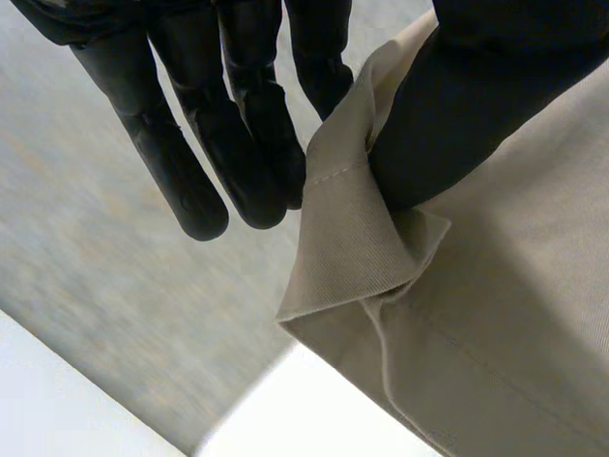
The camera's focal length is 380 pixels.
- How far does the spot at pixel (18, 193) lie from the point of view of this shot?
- 0.657 metres
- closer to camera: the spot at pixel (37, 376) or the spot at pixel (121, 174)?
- the spot at pixel (37, 376)
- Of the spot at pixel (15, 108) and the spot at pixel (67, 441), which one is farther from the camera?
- the spot at pixel (15, 108)
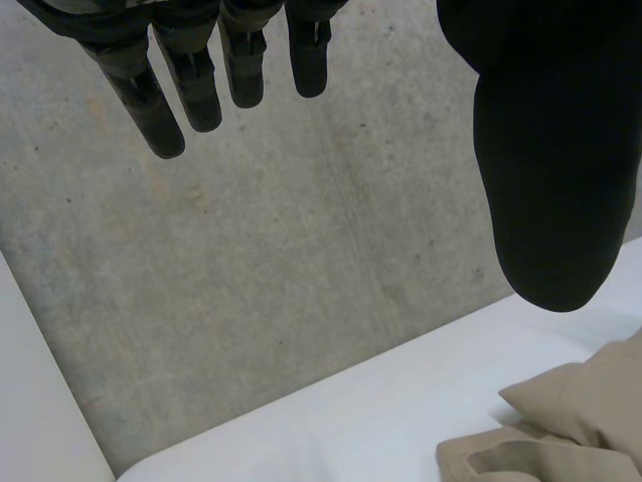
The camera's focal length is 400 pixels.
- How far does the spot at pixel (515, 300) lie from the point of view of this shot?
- 0.793 metres
